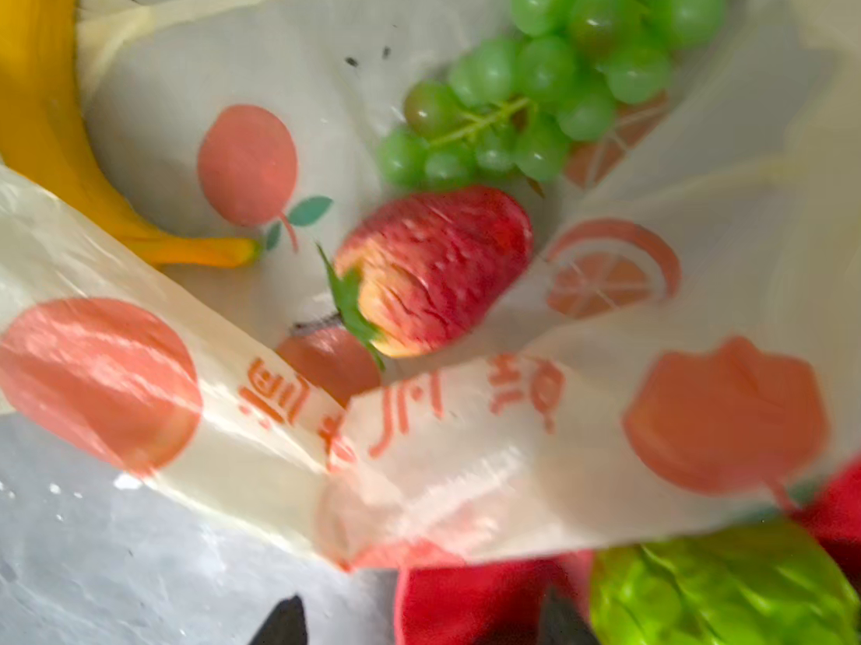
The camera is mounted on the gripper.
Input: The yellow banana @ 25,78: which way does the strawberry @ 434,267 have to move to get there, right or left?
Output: Left
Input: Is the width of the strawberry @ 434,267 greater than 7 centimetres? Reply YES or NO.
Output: NO
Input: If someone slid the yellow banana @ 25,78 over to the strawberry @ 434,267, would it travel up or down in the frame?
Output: Down
